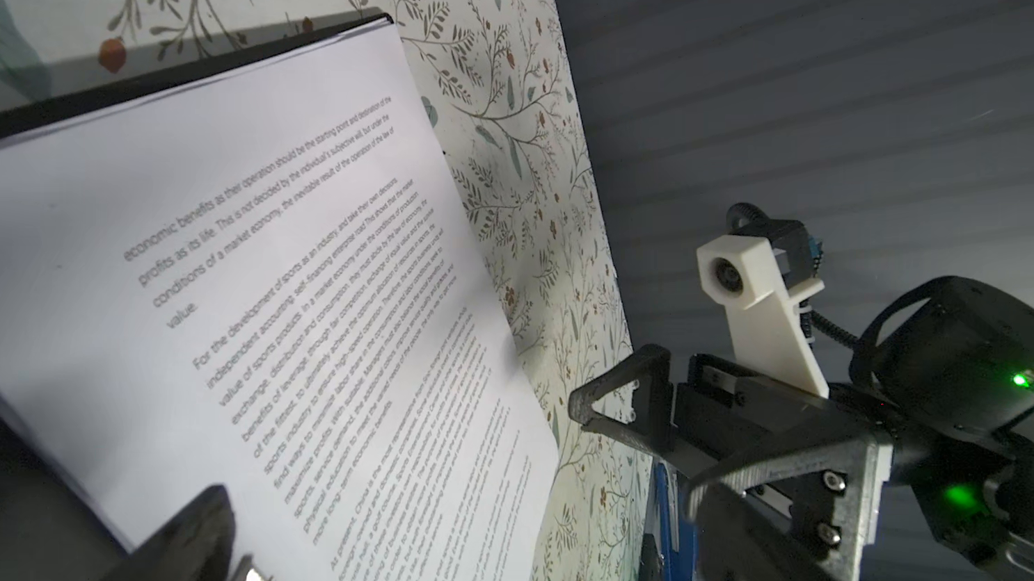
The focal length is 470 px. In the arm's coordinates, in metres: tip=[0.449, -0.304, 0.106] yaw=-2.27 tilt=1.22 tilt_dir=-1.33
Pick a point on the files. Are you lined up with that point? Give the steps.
Files: at (243, 296)
Going straight down, the gripper lands at: (208, 497)
Error right in the picture ≈ -0.002 m
Error up in the picture ≈ 0.055 m
Picture right, in the arm's axes = (cos(yaw), sin(yaw)) = (cos(-2.27), sin(-2.27)) = (-0.644, -0.765)
Picture up, in the arm's axes = (-sin(yaw), cos(yaw)) = (0.765, -0.644)
Move = error right × picture right + error up × picture up = -0.002 × (-0.644, -0.765) + 0.055 × (0.765, -0.644) = (0.043, -0.034) m
New position = tip + move = (0.449, -0.304) + (0.043, -0.034) = (0.492, -0.338) m
Distance to move = √(0.043² + (-0.034)²) = 0.055 m
Lined up (within 0.02 m)? 0.055 ≥ 0.02, so no
